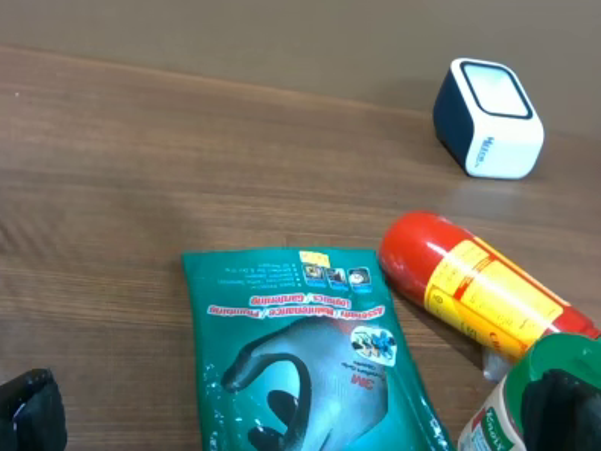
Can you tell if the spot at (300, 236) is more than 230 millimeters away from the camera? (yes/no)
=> Yes
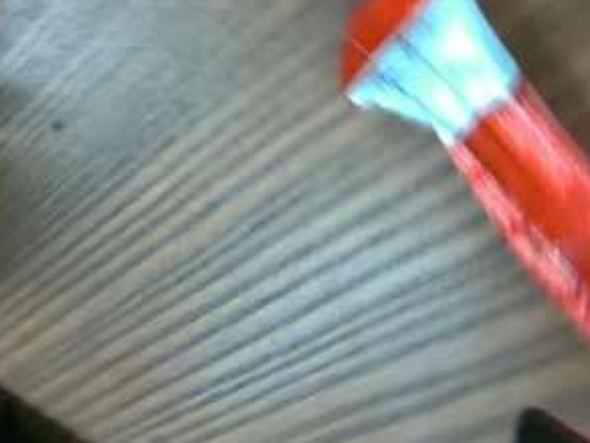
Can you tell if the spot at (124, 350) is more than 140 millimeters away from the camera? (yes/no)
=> Yes
